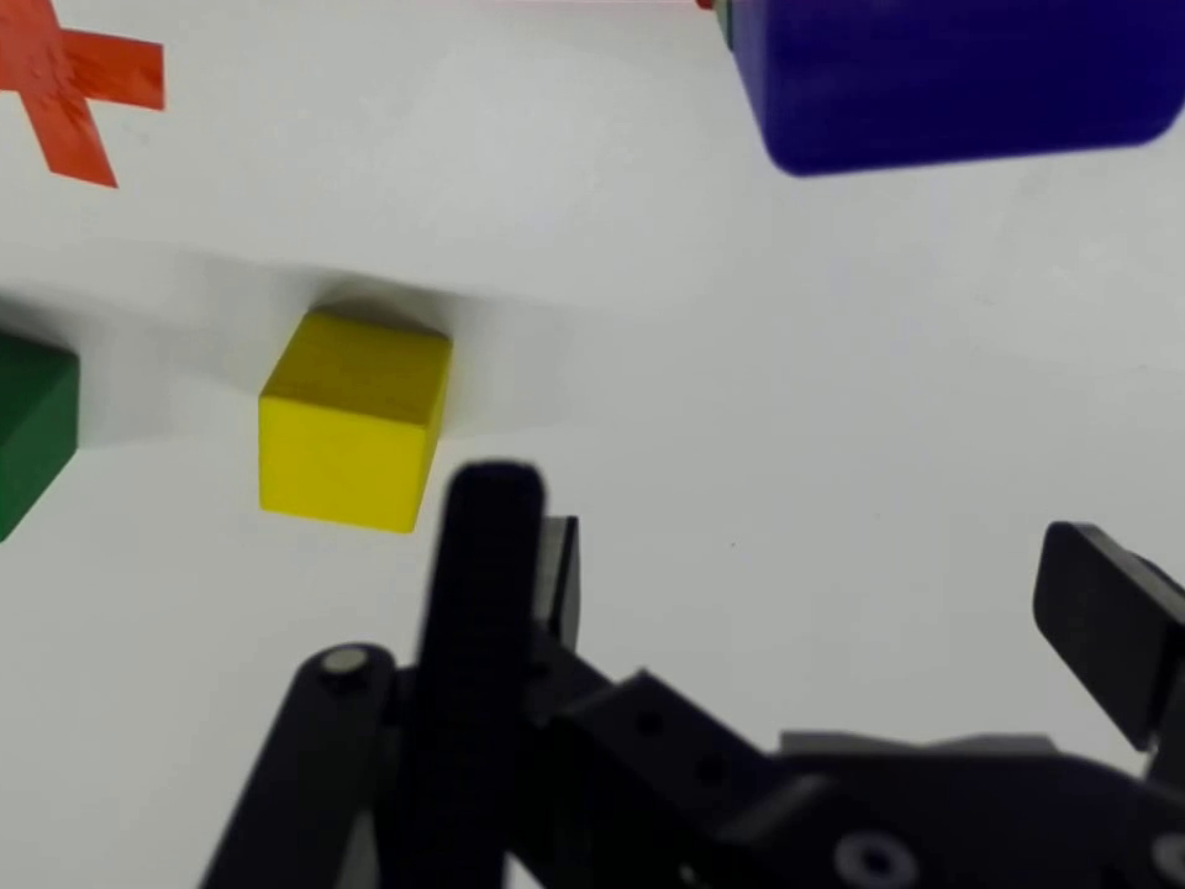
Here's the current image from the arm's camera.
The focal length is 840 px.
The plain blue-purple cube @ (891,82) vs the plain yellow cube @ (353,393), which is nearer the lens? the plain blue-purple cube
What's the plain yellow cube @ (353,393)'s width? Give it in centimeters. roughly 5.2 cm
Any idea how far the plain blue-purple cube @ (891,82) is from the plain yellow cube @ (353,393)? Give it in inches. roughly 7.9 in
